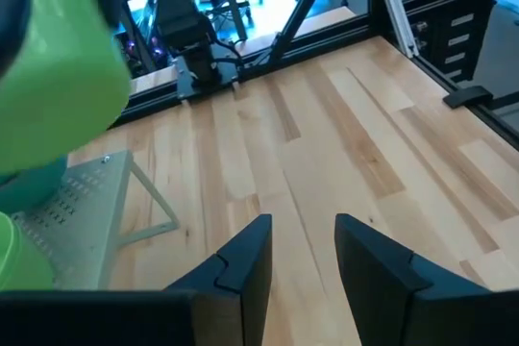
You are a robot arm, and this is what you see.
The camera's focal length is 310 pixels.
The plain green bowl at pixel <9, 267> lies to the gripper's left.
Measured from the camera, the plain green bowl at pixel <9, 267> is nineteen centimetres away.
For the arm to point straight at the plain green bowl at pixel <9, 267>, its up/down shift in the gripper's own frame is six centimetres down.
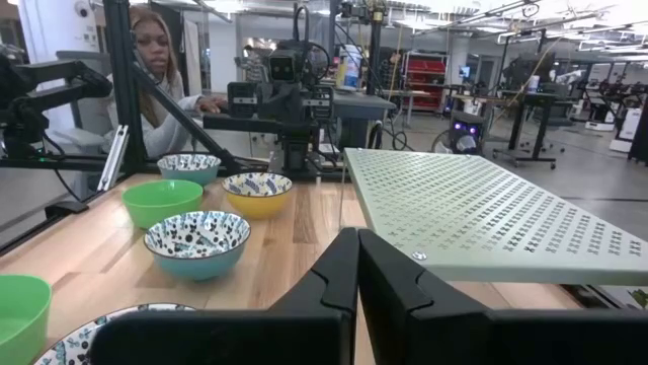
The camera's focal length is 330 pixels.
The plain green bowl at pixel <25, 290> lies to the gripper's left.
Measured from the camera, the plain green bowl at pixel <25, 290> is thirty-one centimetres away.
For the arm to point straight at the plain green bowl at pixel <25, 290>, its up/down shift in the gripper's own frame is fourteen centimetres down.
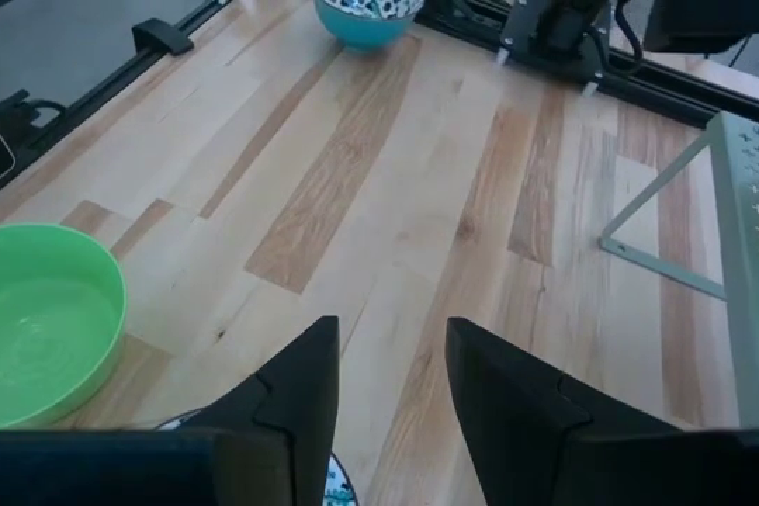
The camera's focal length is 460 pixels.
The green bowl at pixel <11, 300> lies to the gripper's left.
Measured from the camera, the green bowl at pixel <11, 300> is twenty-eight centimetres away.
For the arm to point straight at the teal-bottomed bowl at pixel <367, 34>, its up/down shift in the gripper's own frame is ten centimetres up.
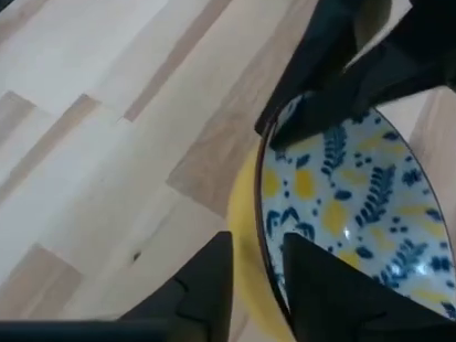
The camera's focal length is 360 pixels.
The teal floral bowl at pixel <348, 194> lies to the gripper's right.
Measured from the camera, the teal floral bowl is eighteen centimetres away.
